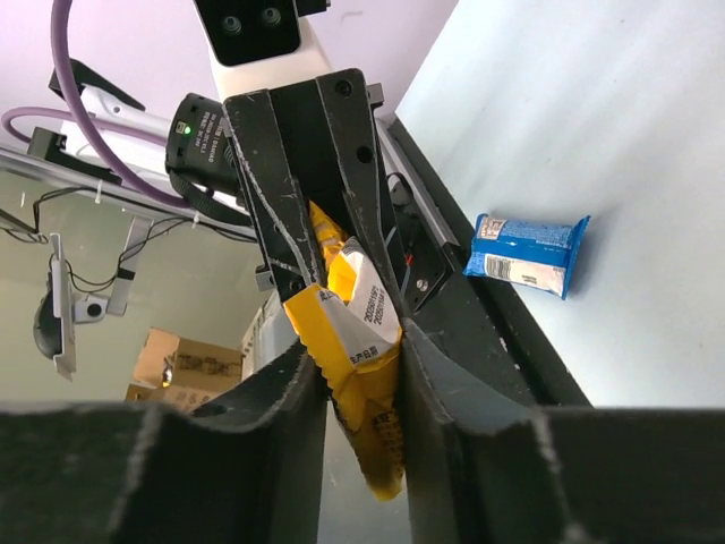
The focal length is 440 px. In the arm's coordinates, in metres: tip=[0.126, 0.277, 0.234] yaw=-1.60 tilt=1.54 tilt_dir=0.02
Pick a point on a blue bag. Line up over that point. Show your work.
Blue bag: at (517, 252)
Spot straight below the gripper: (696, 427)
Offset right in the picture ~ -0.067 m
Offset up in the picture ~ 0.160 m
Picture right, in the arm's axes = (cos(yaw), sin(yaw)) = (cos(-1.60), sin(-1.60)) = (-0.029, -1.000)
Picture up, in the arm's axes = (-sin(yaw), cos(yaw)) = (1.000, -0.029)
Move = offset right * picture right + offset up * picture up = -0.067 * (-0.029, -1.000) + 0.160 * (1.000, -0.029) = (0.162, 0.062) m
Goal = tip + move = (0.126, 0.277) + (0.162, 0.062) = (0.288, 0.339) m
Length of the move = sqrt(0.162**2 + 0.062**2) = 0.173 m
Already lined up (within 0.02 m)? 0.173 >= 0.02, so no
